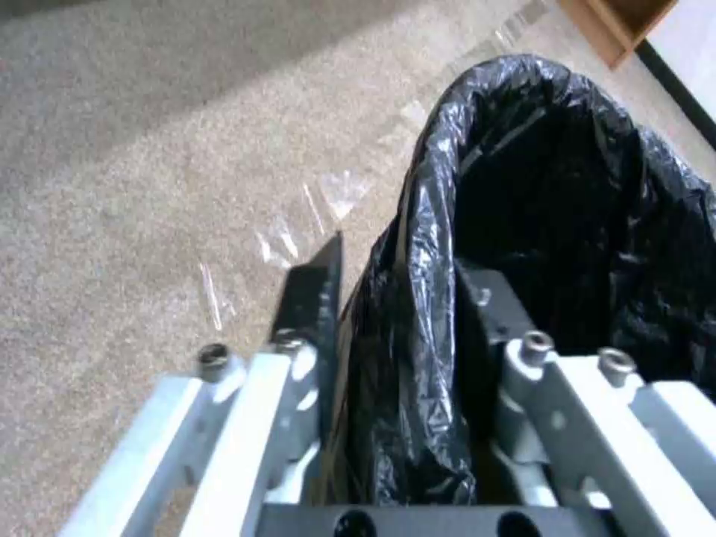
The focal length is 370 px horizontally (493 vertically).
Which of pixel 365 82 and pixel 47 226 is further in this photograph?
pixel 365 82

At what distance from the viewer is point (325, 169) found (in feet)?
1.524

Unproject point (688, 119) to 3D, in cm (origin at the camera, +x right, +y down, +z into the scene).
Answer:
(110.4, -36.8, 119.7)

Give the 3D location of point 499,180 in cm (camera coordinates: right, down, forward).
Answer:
(7.4, -3.4, 18.8)

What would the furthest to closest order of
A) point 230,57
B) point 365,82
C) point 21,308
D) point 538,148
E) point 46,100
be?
point 365,82 > point 230,57 > point 46,100 > point 21,308 > point 538,148

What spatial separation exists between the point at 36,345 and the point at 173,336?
0.099 metres

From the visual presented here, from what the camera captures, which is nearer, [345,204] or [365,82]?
[345,204]

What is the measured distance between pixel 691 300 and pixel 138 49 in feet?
1.709

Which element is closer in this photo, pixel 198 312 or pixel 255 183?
pixel 198 312

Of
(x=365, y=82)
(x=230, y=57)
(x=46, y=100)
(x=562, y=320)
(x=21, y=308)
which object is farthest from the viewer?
(x=365, y=82)

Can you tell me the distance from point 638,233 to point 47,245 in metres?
0.437

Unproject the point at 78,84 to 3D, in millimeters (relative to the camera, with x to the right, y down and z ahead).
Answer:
(-286, -141, 372)

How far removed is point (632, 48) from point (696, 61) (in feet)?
1.525

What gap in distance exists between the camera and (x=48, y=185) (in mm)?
329

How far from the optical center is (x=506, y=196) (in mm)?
195

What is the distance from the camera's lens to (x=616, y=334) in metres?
0.212

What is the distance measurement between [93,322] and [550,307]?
35.8 cm

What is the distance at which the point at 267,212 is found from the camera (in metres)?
0.409

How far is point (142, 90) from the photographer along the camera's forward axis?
0.398 m

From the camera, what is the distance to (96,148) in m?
0.357

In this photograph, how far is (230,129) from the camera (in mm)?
426

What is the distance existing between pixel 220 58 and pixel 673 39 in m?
1.755

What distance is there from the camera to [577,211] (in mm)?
199
